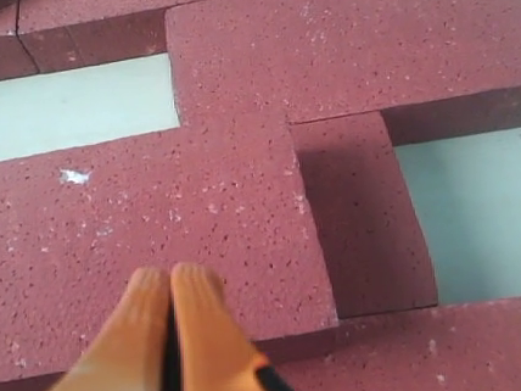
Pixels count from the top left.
Operator: How far do the arm's fingertips sit from the propped dark-red paver located at (82, 238)?
Robot: 18 cm
